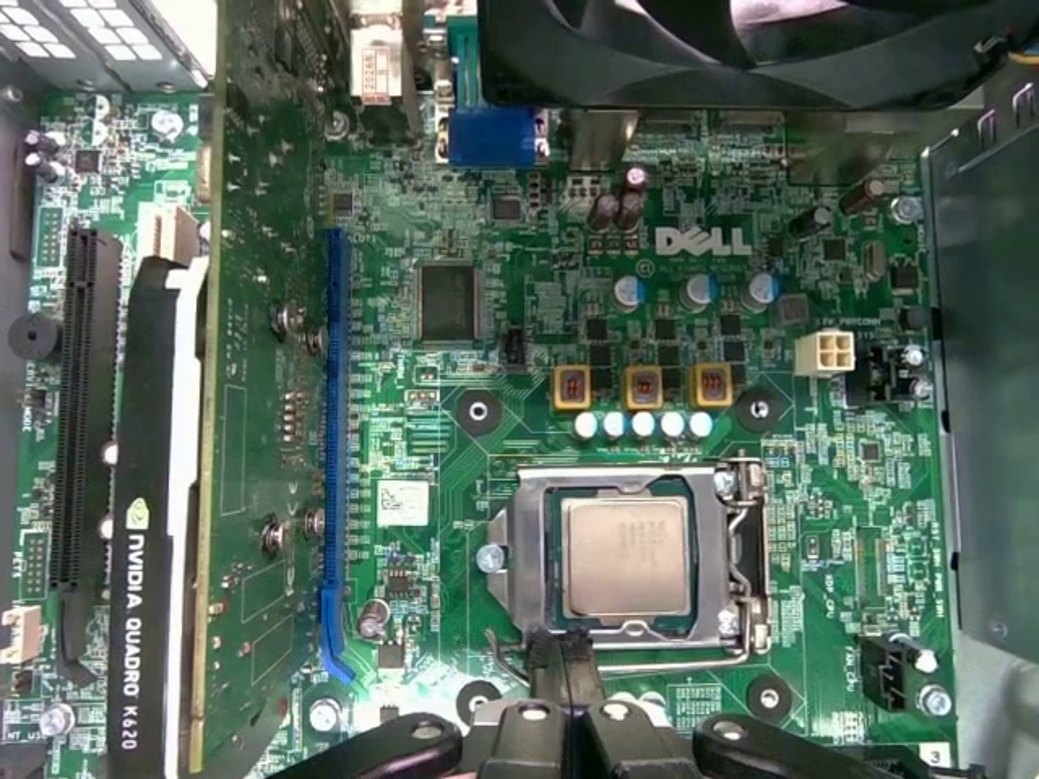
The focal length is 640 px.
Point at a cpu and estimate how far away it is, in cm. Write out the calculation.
Position in the image: (629, 555)
Opposite edges: (564, 560), (687, 556)
Size in the image = √((687 - 564)² + (560 - 556)²) = 123 px
Actual size ≈ 3.1 cm
Distance from the camera = focal length × actual size / size in the image = 640 × 3.1 / 123 = 16.1 cm
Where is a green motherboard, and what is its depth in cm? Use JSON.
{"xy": [536, 348], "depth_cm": 17.3}
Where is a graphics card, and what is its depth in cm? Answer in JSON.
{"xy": [156, 487], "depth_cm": 9.7}
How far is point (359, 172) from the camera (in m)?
0.17
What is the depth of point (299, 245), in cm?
13.8
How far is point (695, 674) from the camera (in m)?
0.17
